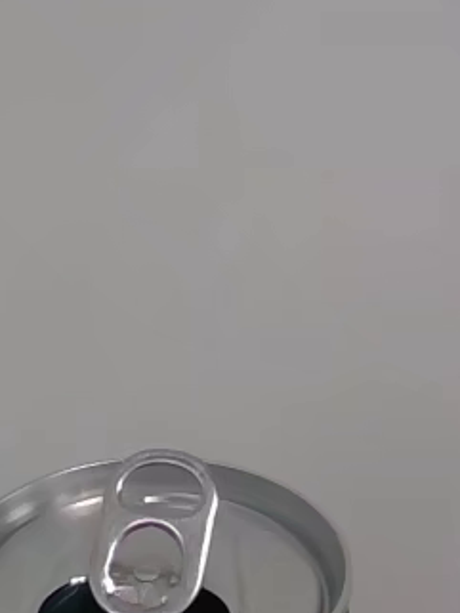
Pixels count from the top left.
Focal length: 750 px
> How far is the spot at (105, 337) from where the picture was taken?
Roughly 25.4 cm from the viewpoint.
> Estimate the distance between the camera and the spot at (212, 41).
Roughly 26.0 cm from the viewpoint.
> Distance, the spot at (357, 29) to the spot at (149, 134)?
Best guess: 8.7 cm.
> Is it the spot at (98, 316) or the spot at (447, 354) that's farther from the camera?
The spot at (447, 354) is further away.
> Camera distance of the spot at (357, 29)?
Looks like 28.4 cm.
